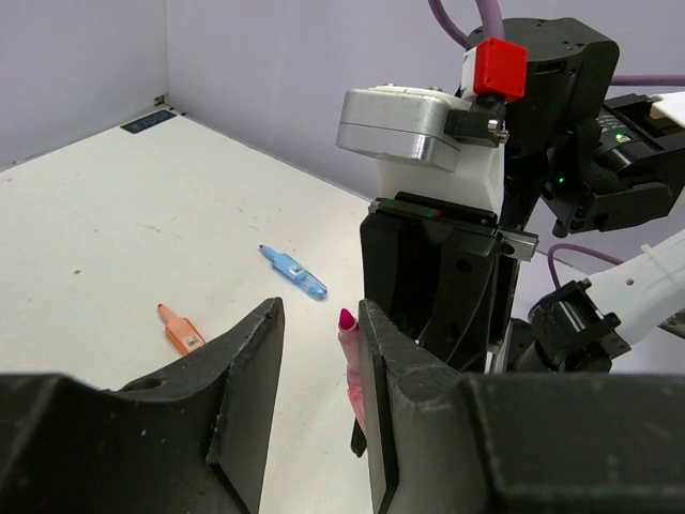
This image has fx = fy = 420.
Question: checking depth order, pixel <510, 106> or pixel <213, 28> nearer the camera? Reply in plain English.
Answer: Should be pixel <510, 106>.

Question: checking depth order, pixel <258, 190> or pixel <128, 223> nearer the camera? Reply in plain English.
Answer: Should be pixel <128, 223>.

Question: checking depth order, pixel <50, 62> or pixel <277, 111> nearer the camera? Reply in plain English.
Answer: Should be pixel <50, 62>.

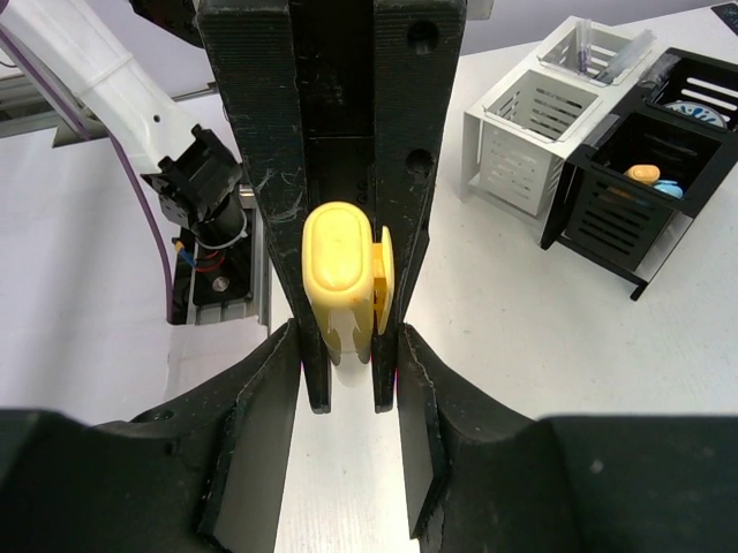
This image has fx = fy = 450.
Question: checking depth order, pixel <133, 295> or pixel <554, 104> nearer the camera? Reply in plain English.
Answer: Should be pixel <554, 104>.

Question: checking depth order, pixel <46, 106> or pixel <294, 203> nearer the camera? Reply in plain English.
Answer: Should be pixel <294, 203>.

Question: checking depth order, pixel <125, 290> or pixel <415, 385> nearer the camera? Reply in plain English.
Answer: Should be pixel <415, 385>.

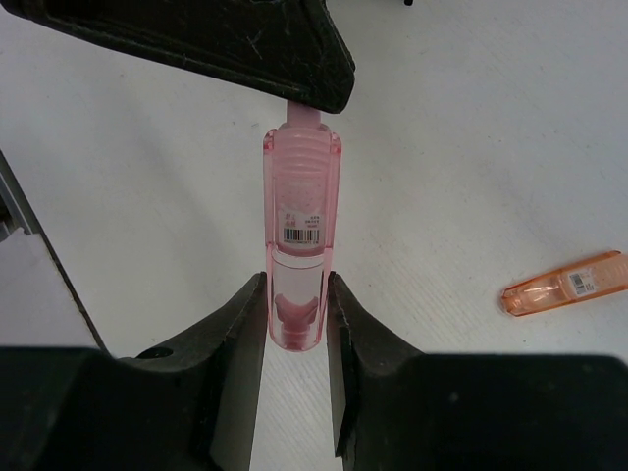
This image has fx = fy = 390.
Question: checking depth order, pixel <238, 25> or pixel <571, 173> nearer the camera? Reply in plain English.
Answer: Should be pixel <238, 25>.

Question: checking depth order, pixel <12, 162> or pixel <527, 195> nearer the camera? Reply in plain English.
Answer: Should be pixel <527, 195>.

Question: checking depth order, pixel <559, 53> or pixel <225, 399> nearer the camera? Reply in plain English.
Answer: Should be pixel <225, 399>.

